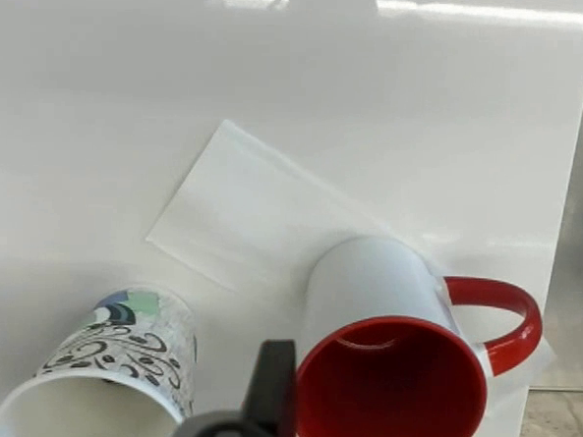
1. Point column 546, row 85 from point column 472, row 235, distance?
Options: 21cm | 9cm | 13cm
9cm
2. In this image, is point column 141, row 215 over 22cm away from the camera?
Options: No | Yes
Yes
3. What's the depth to point column 310, row 115?
Options: 63cm | 22cm | 13cm | 37cm
37cm
4. Roughly how far is point column 152, row 77 from point column 8, row 56 in the actual scene?
Options: 7cm | 10cm
7cm
5. the depth at point column 301, row 186?
Options: 38cm | 74cm | 142cm | 272cm
38cm
